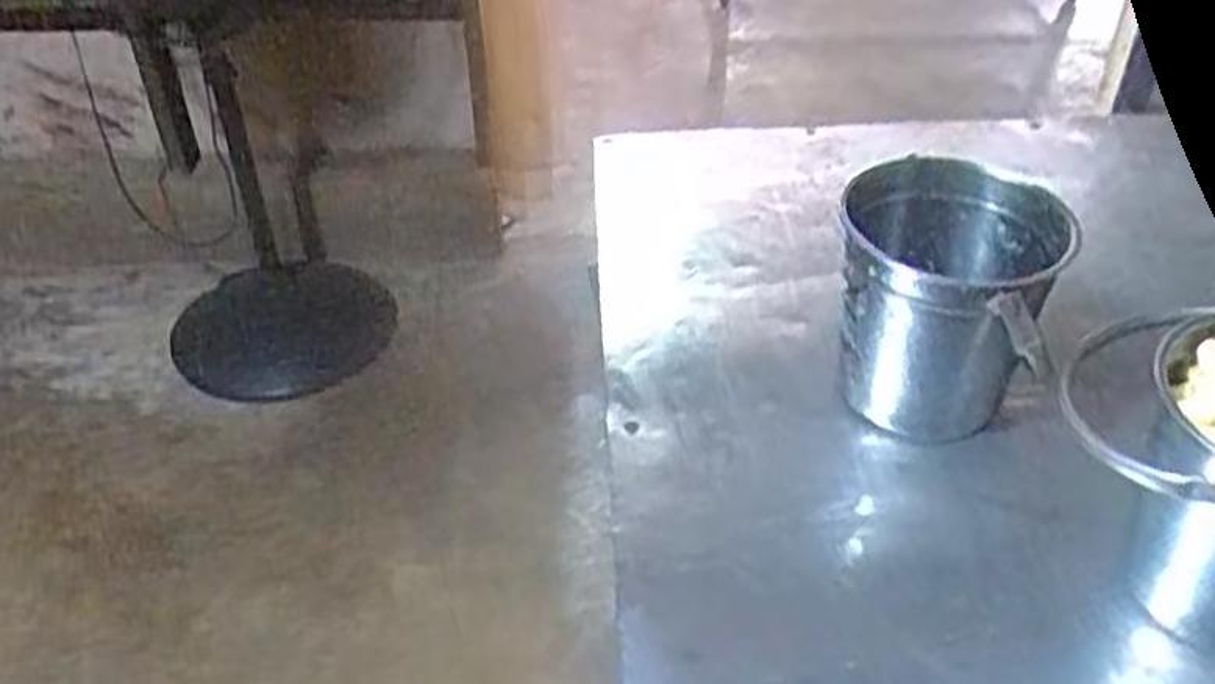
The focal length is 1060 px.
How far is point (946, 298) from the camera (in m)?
0.609
